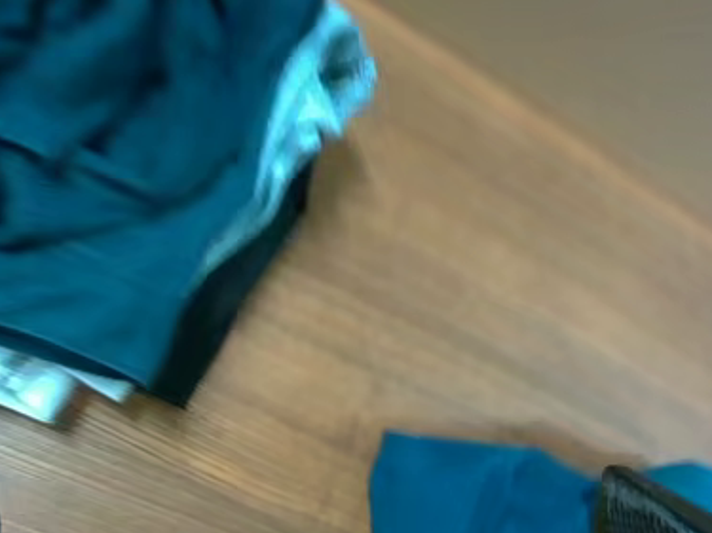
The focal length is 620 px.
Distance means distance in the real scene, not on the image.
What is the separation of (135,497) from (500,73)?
418 mm

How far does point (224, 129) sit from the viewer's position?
0.305m

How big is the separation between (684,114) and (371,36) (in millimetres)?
248

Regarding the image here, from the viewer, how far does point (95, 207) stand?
257mm

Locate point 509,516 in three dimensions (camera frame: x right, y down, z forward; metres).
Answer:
(0.088, 0.144, 0.360)

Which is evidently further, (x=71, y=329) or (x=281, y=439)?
(x=281, y=439)

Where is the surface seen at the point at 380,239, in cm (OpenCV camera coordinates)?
(1.6, -1.8, 42.9)

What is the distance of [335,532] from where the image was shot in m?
0.352

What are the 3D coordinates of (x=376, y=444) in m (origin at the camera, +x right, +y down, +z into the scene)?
(0.012, 0.110, 0.380)

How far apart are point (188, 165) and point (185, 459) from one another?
0.161m

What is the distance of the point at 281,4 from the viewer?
30.7 cm

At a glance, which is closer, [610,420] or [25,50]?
[25,50]

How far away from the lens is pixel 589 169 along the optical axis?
0.541 meters

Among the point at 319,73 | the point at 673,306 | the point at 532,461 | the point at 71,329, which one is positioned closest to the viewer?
the point at 71,329

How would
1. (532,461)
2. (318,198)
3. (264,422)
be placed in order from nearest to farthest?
(264,422)
(532,461)
(318,198)

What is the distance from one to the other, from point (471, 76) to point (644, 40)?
125 millimetres

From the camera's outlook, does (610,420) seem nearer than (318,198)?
No

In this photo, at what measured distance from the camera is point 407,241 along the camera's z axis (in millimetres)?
438

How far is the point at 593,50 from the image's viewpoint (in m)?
0.475

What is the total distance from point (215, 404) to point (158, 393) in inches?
1.35

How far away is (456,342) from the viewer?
0.429m

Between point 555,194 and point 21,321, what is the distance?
413 millimetres

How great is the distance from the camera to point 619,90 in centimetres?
49.7
